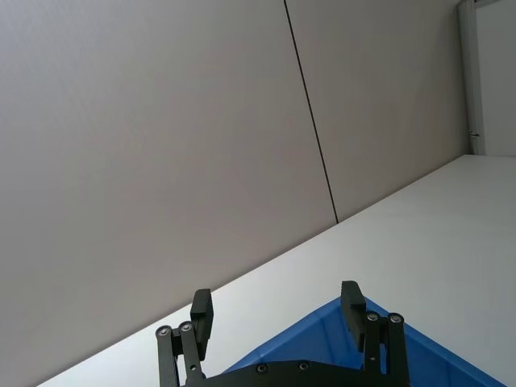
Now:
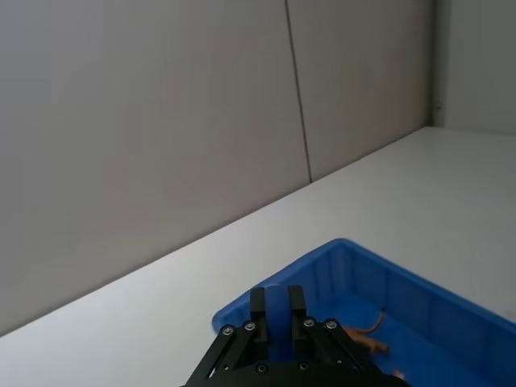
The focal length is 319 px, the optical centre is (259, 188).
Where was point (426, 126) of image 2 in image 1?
[465, 155]
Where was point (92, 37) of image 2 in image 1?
[113, 107]
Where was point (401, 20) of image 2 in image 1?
[423, 52]
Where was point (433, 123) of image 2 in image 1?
[472, 151]
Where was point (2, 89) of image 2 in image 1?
[38, 161]
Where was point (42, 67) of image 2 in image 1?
[71, 138]
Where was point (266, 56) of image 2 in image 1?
[280, 104]
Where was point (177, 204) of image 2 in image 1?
[199, 253]
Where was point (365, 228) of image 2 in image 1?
[391, 275]
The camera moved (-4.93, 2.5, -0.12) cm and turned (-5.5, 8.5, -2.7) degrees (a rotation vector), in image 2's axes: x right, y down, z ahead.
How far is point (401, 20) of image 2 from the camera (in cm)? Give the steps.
In image 1: (423, 52)
Lens distortion: small
Corrected for the turn = (423, 52) rotated by (5.5, -8.5, 2.7) degrees = (379, 31)
Disparity in x = 379 − 401 = -22 px
Pixels from centre = 379 − 259 = 120 px
Depth = (focal length × move right − pixels from centre × move ahead) ÷ disparity = (319 × (-4.93) − 120 × (-0.12)) ÷ (-22) = (-1572.67 − (-14.4)) ÷ (-22) = -1558.27 ÷ (-22) = 70.8 cm
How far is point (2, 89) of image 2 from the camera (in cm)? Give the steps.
In image 1: (38, 161)
Lens distortion: small
Corrected for the turn = (38, 161) rotated by (5.5, -8.5, 2.7) degrees = (-43, 111)
Disparity in x = -43 − 2 = -45 px
Pixels from centre = -43 − 259 = -302 px
Depth = (focal length × move right − pixels from centre × move ahead) ÷ disparity = (319 × (-4.93) − (-302) × (-0.12)) ÷ (-45) = (-1572.67 − 36.24) ÷ (-45) = -1608.91 ÷ (-45) = 35.8 cm
